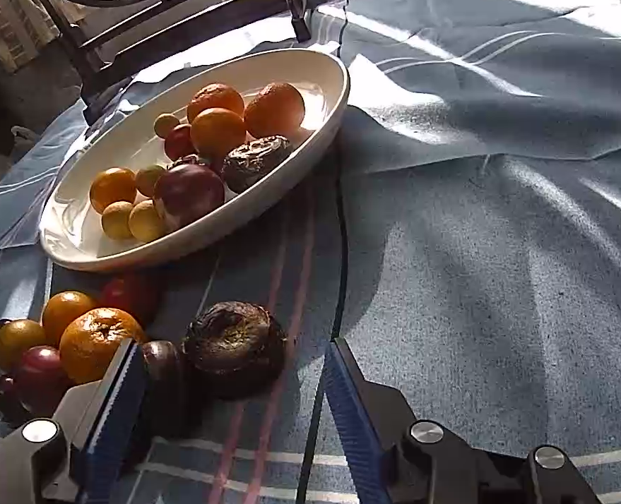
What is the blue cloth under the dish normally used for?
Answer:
Covering a table
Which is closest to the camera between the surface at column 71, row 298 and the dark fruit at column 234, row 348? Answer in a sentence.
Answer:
I'd say the dark fruit at column 234, row 348.
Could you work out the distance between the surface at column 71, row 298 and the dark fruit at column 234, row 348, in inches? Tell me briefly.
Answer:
About 4.1 inches, straight-line.
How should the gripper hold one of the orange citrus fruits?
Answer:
Gently, without squeezing hard
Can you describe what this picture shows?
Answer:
A gripper reaches over a blue striped tablecloth toward a group of orange, yellowish and dark fruits, with more fruit in a white oval dish behind them.
